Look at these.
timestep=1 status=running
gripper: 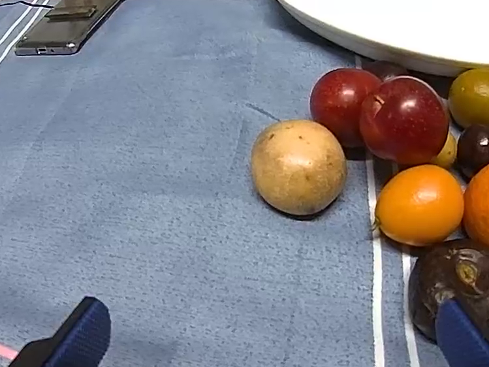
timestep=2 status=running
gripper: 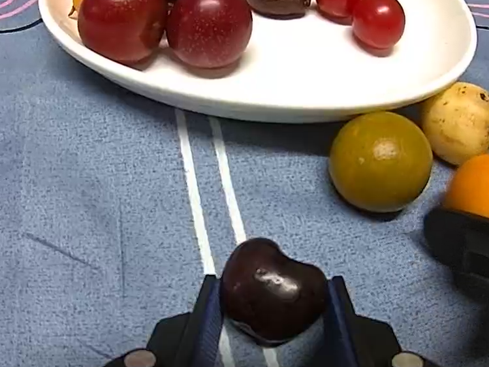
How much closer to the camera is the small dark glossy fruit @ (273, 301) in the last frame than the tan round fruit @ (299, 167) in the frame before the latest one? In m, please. 0.059 meters
